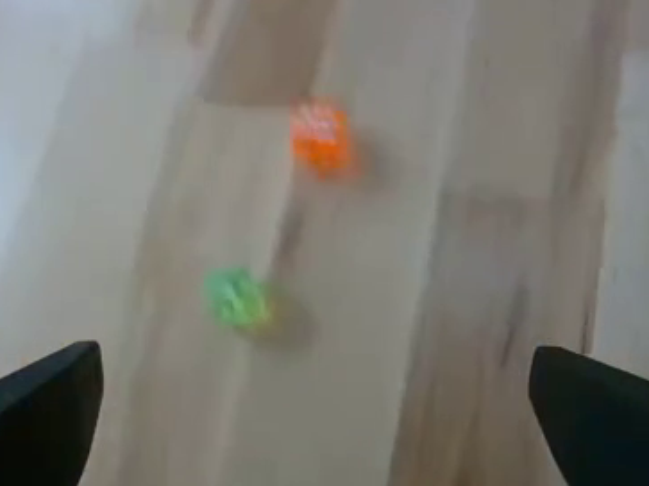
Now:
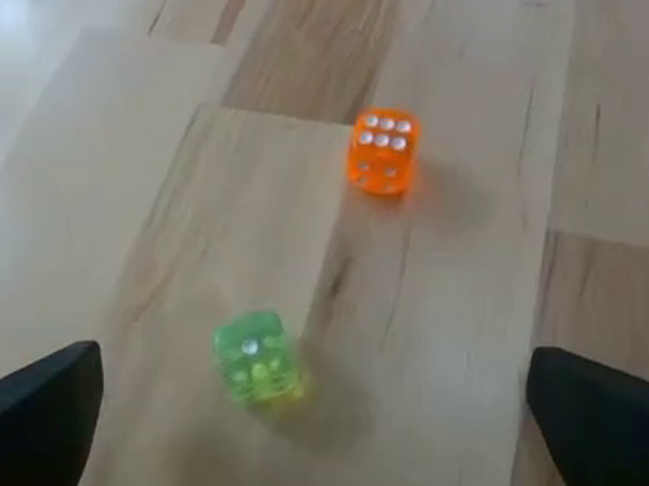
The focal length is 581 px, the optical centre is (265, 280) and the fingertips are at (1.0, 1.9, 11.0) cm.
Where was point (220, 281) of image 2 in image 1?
[206, 245]
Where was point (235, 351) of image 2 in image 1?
[220, 295]
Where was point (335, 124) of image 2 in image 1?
[287, 109]
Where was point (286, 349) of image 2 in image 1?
[254, 291]
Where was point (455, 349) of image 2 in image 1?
[372, 283]
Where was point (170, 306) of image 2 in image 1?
[173, 268]
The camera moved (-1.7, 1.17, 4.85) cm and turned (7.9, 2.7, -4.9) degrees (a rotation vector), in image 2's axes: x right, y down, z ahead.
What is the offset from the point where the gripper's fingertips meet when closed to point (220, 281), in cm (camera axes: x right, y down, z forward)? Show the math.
Match in image 1: (206, 245)
Lens distortion: small
Corrected for the turn = (206, 245) rotated by (-7.9, -2.7, 4.9) degrees = (178, 319)
Shift in x = 178 - 220 = -42 px
Pixels from centre = 178 - 265 = -87 px
Depth = (focal length * move right - pixels from centre * move ahead) / shift = (581 * (-1.7) - (-87) * 4.85) / (-42) = (-987.7 - (-421.95)) / (-42) = -565.75 / (-42) = 13.5 cm
Right of the camera = (x - centre x) * depth / focal length = (220 - 265) * 13.5 / 581 = -1.0 cm
Down from the camera = (y - centre y) * depth / focal length = (281 - 280) * 13.5 / 581 = 0.0 cm
Offset = (right, down, depth) - fingertips = (-1.0, 0.0, 13.5) - (1.0, 1.9, 11.0) = (-2.0, -1.9, 2.5) cm
Between the fingers? no
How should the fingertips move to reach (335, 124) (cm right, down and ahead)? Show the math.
Match in image 1: (287, 109)
Lens distortion: small
Corrected for the turn = (287, 109) rotated by (-7.9, -2.7, 4.9) degrees = (270, 194)
Shift in y = 194 - 124 = 70 px
Pixels from centre = 194 - 280 = -86 px
Depth = (focal length * move down - pixels from centre * move ahead) / shift = (581 * 1.17 - (-86) * 4.85) / 70 = (679.77 - (-417.1)) / 70 = 1096.87 / 70 = 15.7 cm
Right of the camera = (x - centre x) * depth / focal length = (335 - 265) * 15.7 / 581 = 1.9 cm
Down from the camera = (y - centre y) * depth / focal length = (124 - 280) * 15.7 / 581 = -4.2 cm
Offset = (right, down, depth) - fingertips = (1.9, -4.2, 15.7) - (1.0, 1.9, 11.0) = (0.9, -6.1, 4.7) cm
Between the fingers? no
